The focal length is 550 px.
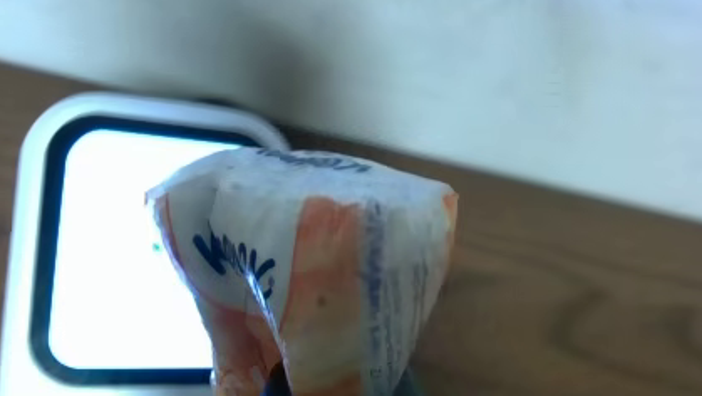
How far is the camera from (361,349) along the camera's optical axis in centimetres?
7.4

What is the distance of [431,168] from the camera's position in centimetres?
31.8

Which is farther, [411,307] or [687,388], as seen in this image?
[687,388]

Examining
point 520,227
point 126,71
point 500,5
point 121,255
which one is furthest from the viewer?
point 520,227

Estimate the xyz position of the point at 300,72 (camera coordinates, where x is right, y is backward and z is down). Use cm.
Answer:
(-2.3, -24.2, -5.5)

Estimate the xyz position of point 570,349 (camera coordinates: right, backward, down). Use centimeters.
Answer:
(12.7, -31.9, 8.8)

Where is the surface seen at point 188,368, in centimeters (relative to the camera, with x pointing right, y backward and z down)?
(-5.3, -17.5, 5.6)

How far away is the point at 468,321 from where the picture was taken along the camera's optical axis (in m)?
0.301

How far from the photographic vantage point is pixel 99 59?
24.0 cm

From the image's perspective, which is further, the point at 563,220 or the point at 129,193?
the point at 563,220

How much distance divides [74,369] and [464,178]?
23.5cm

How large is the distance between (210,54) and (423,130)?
11.2 cm

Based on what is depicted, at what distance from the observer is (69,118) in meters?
0.170

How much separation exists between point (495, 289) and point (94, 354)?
222mm

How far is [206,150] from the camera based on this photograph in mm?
186

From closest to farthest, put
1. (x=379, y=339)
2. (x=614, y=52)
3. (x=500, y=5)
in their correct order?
(x=379, y=339), (x=500, y=5), (x=614, y=52)

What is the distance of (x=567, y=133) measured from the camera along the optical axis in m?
0.280

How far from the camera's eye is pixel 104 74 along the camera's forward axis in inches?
9.74

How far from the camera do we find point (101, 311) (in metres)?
0.166

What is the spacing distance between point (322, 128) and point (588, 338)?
202 mm

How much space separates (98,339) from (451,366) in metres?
0.184

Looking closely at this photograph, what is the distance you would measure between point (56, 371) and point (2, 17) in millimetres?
151

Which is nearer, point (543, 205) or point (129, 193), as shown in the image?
point (129, 193)
